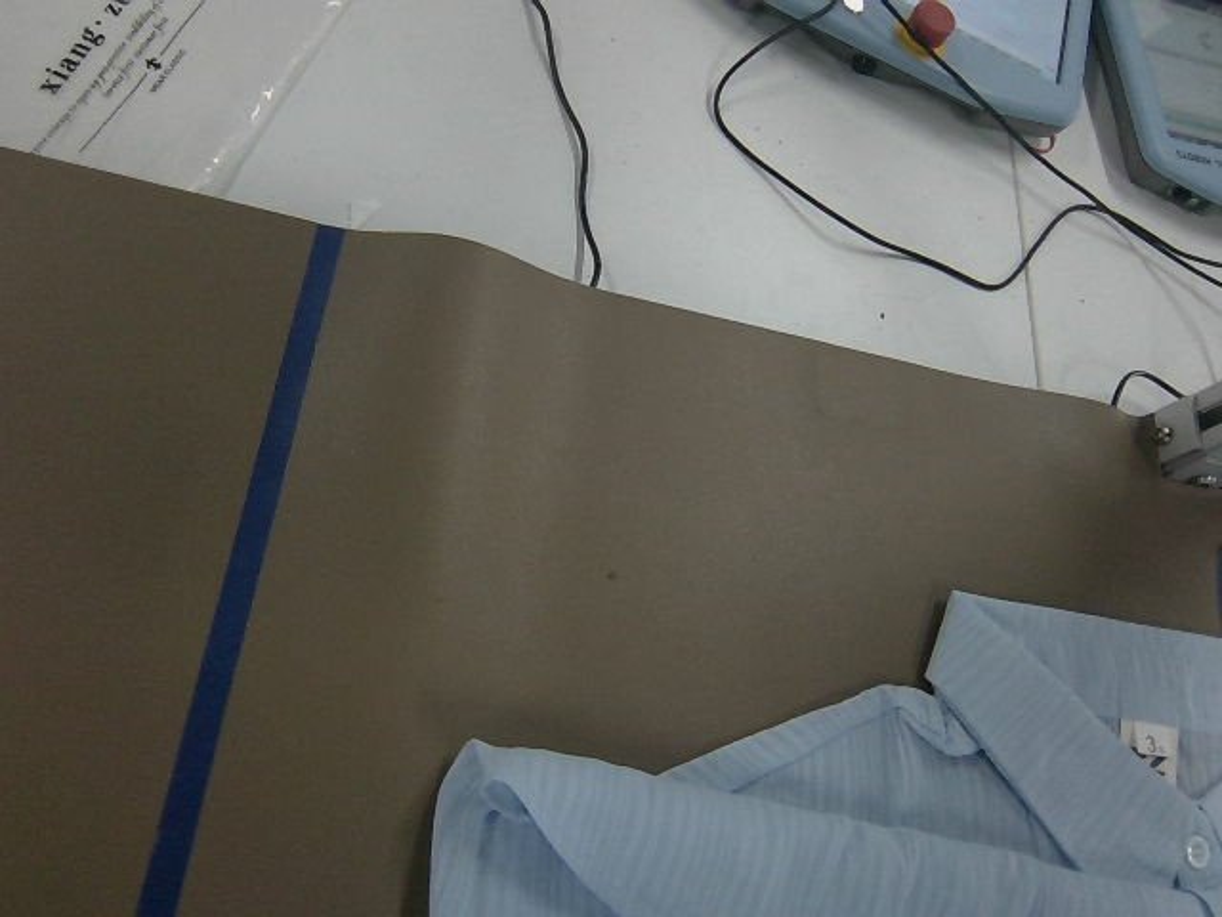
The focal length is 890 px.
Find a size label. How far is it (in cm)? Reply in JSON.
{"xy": [1152, 740], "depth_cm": 34.6}
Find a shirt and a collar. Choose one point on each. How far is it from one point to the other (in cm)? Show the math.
Shirt: at (990, 793), depth ≈ 32.1 cm
Collar: at (1033, 679), depth ≈ 33.6 cm
Gap in the image plane ≈ 4.4 cm
Depth gap = 33.6 - 32.1 = 1.5 cm
Total distance = √(gap in the image plane² + depth gap²) = √(4.4² + 1.5²) = 4.6 cm
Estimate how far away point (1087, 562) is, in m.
0.371
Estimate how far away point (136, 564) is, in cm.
27.0
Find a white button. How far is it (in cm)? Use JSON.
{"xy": [1198, 849], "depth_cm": 33.4}
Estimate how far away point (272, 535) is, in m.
0.284
